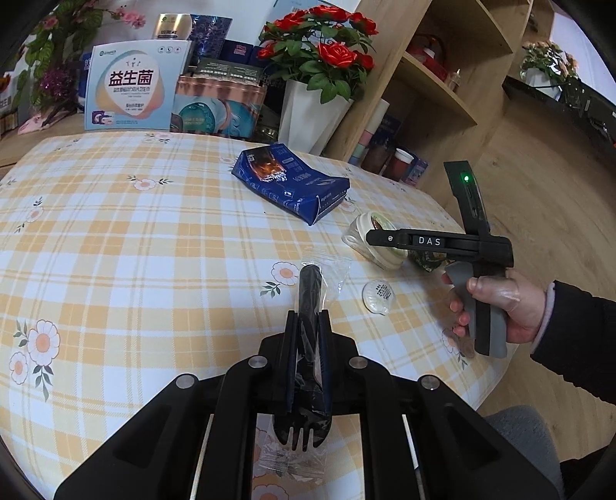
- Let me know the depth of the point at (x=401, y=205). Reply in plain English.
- Estimated at 52.5 cm.
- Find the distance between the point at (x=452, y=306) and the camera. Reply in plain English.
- The camera is 22.7 cm from the point at (x=452, y=306).
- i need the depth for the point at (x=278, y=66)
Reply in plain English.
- Maybe 43.2 cm.
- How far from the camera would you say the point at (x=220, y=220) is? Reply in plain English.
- Approximately 25.3 cm.
